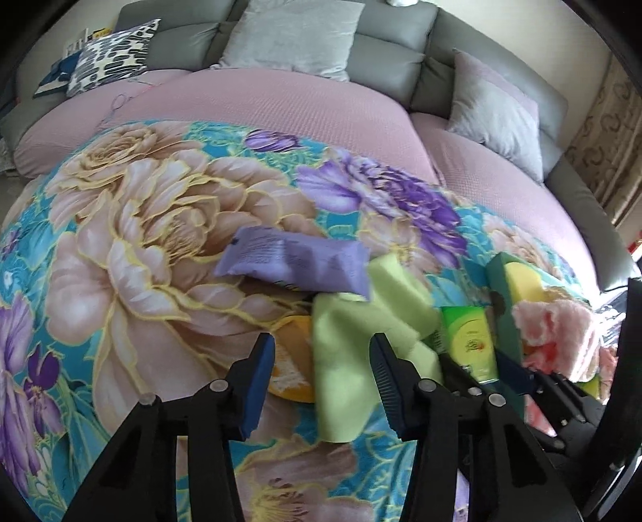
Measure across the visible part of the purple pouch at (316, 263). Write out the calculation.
True size ≈ 9.5 cm
Edge pixels: (225, 249), (367, 271)
Apparent size = sqrt((367 - 225)^2 + (271 - 249)^2) = 144 px
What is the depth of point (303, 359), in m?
0.128
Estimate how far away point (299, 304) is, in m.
0.163
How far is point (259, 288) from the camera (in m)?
0.163
